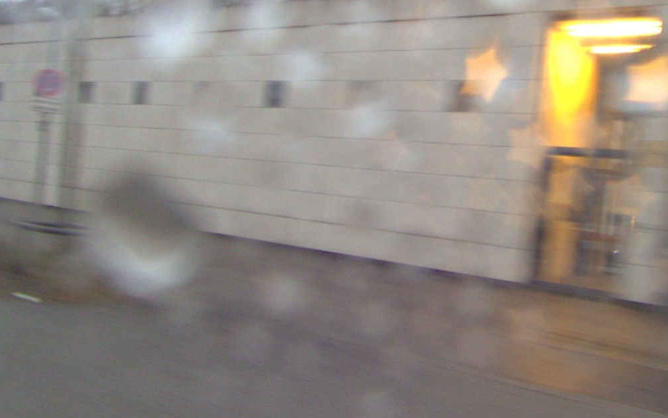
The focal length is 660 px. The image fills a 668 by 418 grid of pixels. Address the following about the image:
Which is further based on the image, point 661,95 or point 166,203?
point 166,203

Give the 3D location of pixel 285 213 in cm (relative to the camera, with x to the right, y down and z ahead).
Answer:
(-108, 9, 1515)

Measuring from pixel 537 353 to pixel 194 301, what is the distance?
393cm

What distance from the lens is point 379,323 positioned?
7.55 metres

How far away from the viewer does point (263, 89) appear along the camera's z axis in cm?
1574

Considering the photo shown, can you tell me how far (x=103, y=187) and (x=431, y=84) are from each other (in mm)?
10500

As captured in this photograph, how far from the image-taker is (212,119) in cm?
1664

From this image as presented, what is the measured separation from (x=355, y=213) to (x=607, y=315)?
5.92m

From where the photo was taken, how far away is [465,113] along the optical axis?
12.7 meters

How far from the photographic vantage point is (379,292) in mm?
9769

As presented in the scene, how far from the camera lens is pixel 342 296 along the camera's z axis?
9.16 meters

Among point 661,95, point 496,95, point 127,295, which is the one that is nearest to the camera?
point 661,95

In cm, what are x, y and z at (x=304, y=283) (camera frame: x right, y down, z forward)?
(-45, 109, 1016)

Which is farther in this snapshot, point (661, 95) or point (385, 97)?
point (385, 97)

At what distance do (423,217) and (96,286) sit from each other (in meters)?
6.97

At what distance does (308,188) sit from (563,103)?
5695 mm

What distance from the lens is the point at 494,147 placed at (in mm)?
12262

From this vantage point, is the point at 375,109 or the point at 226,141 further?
the point at 226,141

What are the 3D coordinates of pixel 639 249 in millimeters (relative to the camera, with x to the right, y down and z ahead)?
(5113, 642, 10649)

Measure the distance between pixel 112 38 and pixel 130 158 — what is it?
135 inches

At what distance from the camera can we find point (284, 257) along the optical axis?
1374cm

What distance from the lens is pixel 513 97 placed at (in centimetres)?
1208

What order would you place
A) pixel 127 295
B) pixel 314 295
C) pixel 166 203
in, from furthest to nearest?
pixel 166 203, pixel 314 295, pixel 127 295
